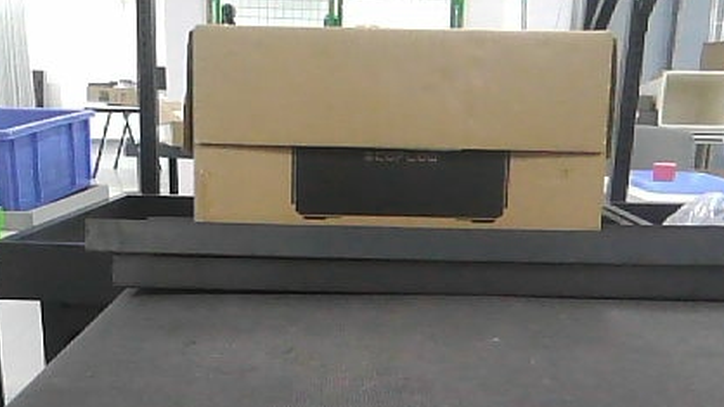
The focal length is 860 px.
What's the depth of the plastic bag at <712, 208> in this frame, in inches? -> 67.4 in.
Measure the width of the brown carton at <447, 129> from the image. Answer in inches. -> 8.3 in.
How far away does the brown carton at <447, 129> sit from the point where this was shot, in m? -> 0.947 m.
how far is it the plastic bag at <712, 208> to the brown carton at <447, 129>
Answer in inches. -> 39.2 in.
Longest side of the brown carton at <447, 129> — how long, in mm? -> 464 mm.
